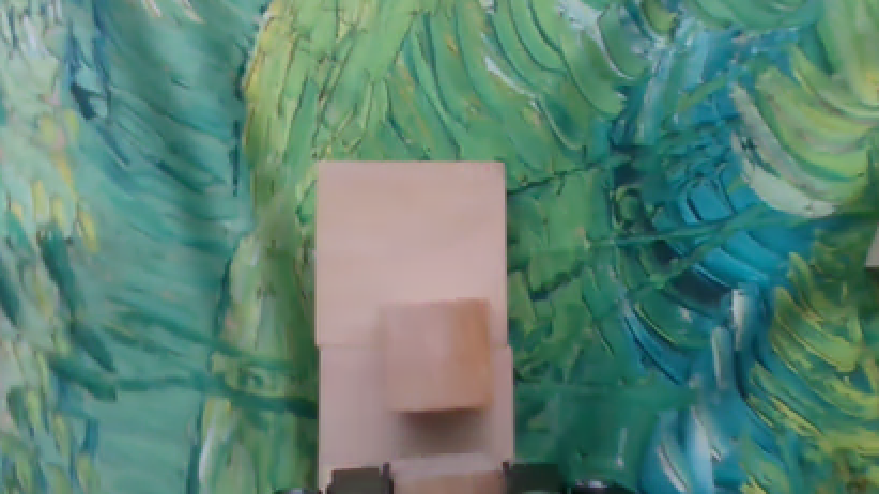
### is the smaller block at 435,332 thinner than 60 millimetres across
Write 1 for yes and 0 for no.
1

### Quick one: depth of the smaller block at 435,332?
10.8 inches from the camera.

